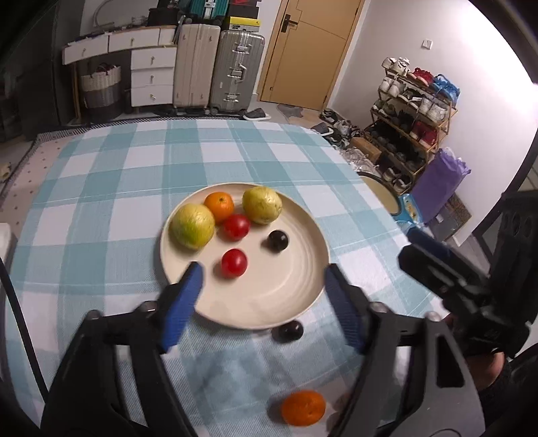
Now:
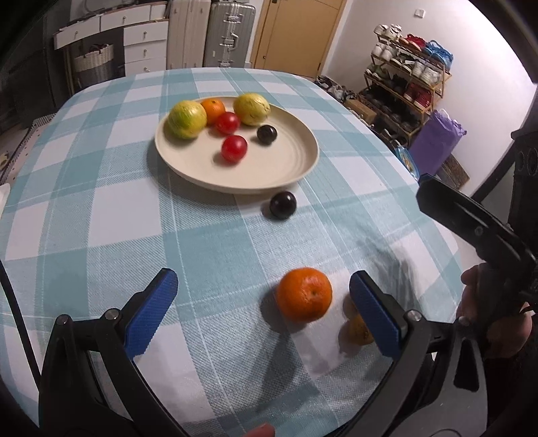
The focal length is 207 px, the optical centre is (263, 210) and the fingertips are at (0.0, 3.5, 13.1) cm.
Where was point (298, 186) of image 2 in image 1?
[308, 311]
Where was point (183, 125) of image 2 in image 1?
[189, 239]
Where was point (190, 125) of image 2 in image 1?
[197, 239]
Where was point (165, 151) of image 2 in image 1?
[171, 263]
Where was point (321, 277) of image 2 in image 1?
[318, 398]
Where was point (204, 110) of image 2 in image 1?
[212, 215]
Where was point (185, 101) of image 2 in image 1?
[190, 204]
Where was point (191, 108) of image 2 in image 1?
[197, 220]
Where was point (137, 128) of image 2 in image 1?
[138, 218]
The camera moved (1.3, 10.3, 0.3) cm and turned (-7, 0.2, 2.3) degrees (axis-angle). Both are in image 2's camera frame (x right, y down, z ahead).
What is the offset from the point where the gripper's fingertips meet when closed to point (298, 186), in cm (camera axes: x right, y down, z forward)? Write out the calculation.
Same point in image 1: (308, 311)
Lens distortion: too large to triangulate
Depth ≈ 23.1 cm
Right of the camera = (x − centre x) × depth ÷ focal length = (298 − 263) × 23.1 ÷ 207 = 3.9 cm
Down from the camera = (y − centre y) × depth ÷ focal length = (186 − 210) × 23.1 ÷ 207 = -2.7 cm
From the fingertips = (right, down, depth) − fingertips = (3.9, -2.7, 23.1) − (0.0, 3.5, 13.1) = (3.9, -6.2, 10.0) cm
If I closed now, would that point be between the fingertips? no
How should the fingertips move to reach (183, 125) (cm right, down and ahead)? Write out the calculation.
Same point in image 1: (189, 239)
Lens distortion: too large to triangulate
Depth ≈ 20.4 cm
Right of the camera ≈ -8.9 cm
Down from the camera ≈ -9.5 cm
From the fingertips = (right, down, depth) − fingertips = (-8.9, -9.5, 20.4) − (0.0, 3.5, 13.1) = (-8.9, -13.0, 7.3) cm
If I closed now, would that point be between the fingertips? no
